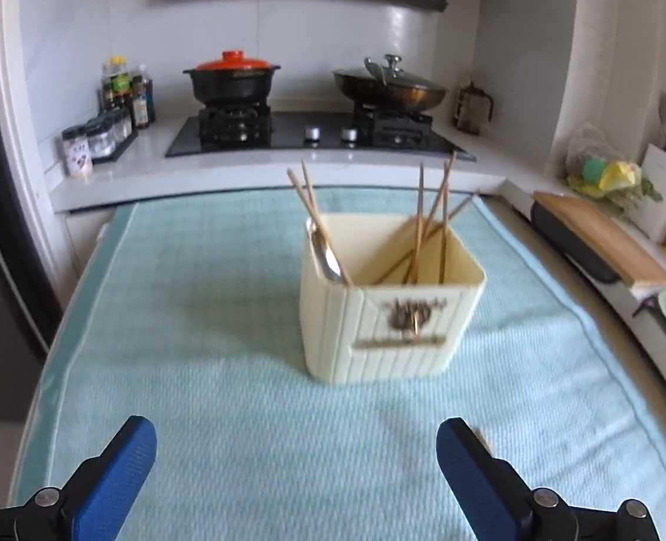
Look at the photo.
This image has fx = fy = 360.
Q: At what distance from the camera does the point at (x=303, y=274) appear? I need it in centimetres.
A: Roughly 36.7cm
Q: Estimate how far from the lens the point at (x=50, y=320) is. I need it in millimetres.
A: Roughly 680mm
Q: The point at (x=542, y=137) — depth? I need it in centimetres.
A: Roughly 92.0cm
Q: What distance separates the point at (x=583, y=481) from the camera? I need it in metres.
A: Roughly 0.276m
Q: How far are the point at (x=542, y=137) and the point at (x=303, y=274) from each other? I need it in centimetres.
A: Roughly 96.1cm
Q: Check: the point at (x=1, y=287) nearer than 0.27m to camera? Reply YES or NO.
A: NO
